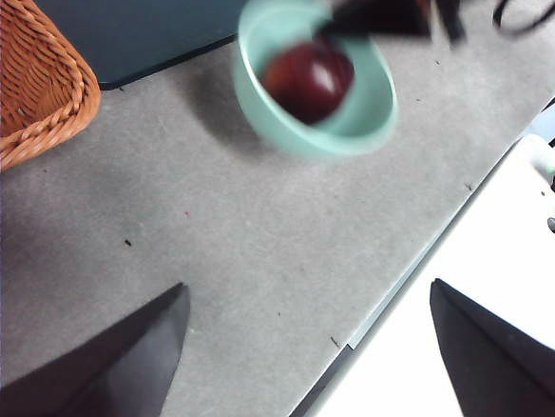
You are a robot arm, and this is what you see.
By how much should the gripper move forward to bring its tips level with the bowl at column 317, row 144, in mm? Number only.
183
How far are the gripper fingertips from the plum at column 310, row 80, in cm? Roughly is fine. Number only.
21
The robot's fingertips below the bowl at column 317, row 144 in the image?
yes
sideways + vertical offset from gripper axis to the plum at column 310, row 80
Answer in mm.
2 to the left, 36 up
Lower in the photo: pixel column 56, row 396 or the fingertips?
pixel column 56, row 396
